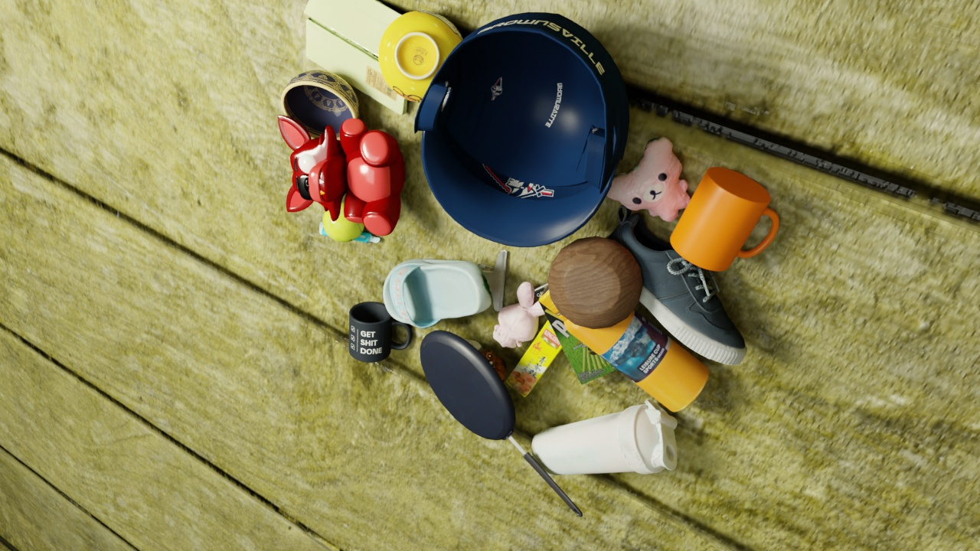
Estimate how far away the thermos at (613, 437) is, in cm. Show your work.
Edges: (532, 451), (677, 422)
Real size across the view ≈ 21.6 cm
Apparent size = sqrt((677 - 532)^2 + (451 - 422)^2) = 148 px
Focal length ≈ 700 px
Distance = focal length * real size / apparent size = 700 * 21.6 / 148 = 102.2 cm
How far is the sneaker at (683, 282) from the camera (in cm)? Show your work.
Edges: (615, 227), (745, 356)
Real size across the view ≈ 22.7 cm
Apparent size = sqrt((745 - 615)^2 + (356 - 227)^2) = 183 px
Distance = focal length * real size / apparent size = 700 * 22.7 / 183 = 86.8 cm
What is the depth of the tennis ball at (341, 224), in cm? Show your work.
Edges: (326, 210), (352, 240)
Real size across the view ≈ 6.3 cm
Apparent size = sqrt((352 - 326)^2 + (240 - 210)^2) = 40 px
Distance = focal length * real size / apparent size = 700 * 6.3 / 40 = 110.2 cm
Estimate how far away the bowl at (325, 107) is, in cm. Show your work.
Edges: (281, 104), (359, 104)
Real size across the view ≈ 11.4 cm
Apparent size = 359 - 281 = 78 px
Distance = focal length * real size / apparent size = 700 * 11.4 / 78 = 102.3 cm
